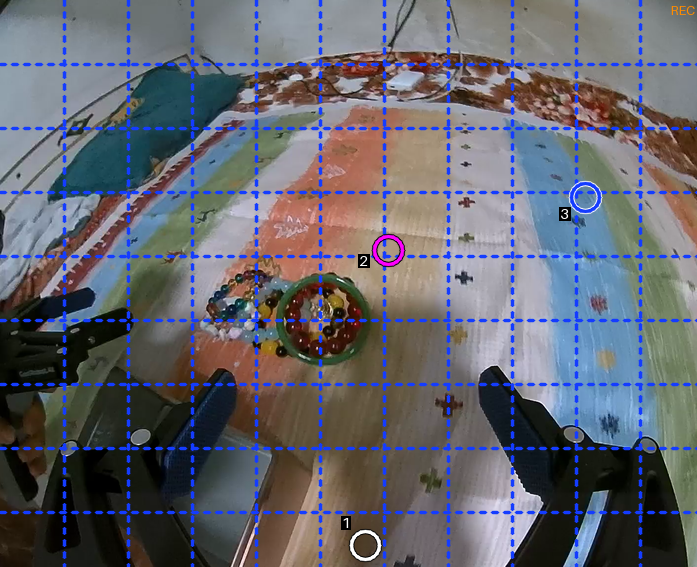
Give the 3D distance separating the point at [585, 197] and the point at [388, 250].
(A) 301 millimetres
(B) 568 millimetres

(A) 301 millimetres

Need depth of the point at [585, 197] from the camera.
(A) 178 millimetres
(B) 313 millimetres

(B) 313 millimetres

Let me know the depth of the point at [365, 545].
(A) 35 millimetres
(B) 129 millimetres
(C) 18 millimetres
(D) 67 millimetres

(B) 129 millimetres

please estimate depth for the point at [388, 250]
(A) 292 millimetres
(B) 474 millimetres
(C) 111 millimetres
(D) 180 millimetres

(A) 292 millimetres

